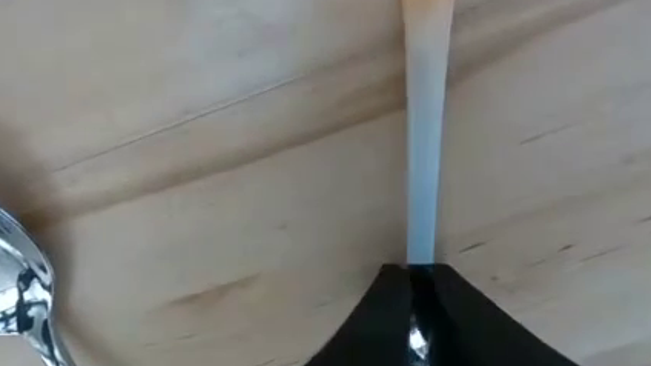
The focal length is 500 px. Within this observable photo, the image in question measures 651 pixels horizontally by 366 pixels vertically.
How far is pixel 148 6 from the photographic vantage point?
8.7cm

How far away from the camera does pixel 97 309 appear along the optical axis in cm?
9.9

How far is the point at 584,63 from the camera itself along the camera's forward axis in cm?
8.5

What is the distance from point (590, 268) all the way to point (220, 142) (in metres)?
0.075

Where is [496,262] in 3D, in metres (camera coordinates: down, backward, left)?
(0.015, -0.094, -0.033)

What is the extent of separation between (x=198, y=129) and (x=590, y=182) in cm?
7.3

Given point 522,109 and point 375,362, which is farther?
point 522,109

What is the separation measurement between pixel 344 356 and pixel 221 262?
0.039 meters

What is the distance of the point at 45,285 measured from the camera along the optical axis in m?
0.095

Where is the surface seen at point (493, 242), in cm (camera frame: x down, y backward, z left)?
(1.1, -9.3, -3.2)

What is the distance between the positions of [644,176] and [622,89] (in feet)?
0.056

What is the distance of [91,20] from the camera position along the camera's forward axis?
8.8cm

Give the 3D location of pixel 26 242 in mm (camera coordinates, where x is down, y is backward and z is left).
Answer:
(11, -93, 54)

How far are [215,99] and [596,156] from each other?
7.0 centimetres

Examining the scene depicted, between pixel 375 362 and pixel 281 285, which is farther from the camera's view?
pixel 281 285

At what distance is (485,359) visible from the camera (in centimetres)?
6.2

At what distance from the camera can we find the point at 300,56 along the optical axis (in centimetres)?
8.8

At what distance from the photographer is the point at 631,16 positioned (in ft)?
0.272

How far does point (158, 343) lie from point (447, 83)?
0.245ft

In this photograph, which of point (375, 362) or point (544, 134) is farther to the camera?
point (544, 134)

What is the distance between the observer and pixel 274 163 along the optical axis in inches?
3.61
